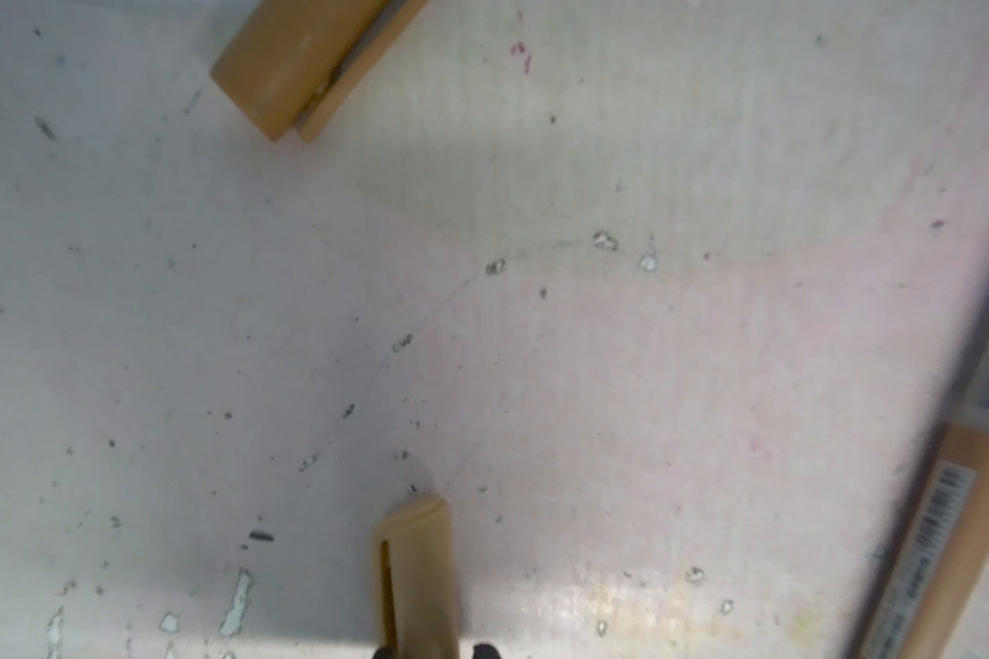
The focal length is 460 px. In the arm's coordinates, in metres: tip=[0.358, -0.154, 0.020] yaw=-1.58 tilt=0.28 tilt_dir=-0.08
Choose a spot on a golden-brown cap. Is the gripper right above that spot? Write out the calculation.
Golden-brown cap: at (417, 570)
Going straight down, the gripper lands at: (434, 653)
Offset right in the image ≈ -0.003 m
Offset up in the image ≈ 0.018 m
Image right, in the arm's axes = (cos(yaw), sin(yaw)) = (cos(-1.58), sin(-1.58)) = (-0.009, -1.000)
Image up, in the arm's axes = (-sin(yaw), cos(yaw)) = (1.000, -0.009)
Move = offset right * image right + offset up * image up = -0.003 * (-0.009, -1.000) + 0.018 * (1.000, -0.009) = (0.018, 0.003) m
New position = tip + move = (0.358, -0.154) + (0.018, 0.003) = (0.376, -0.151) m
Distance to move = sqrt(0.018^2 + 0.003^2) = 0.018 m
Lined up (within 0.02 m)? 0.018 < 0.02, so yes
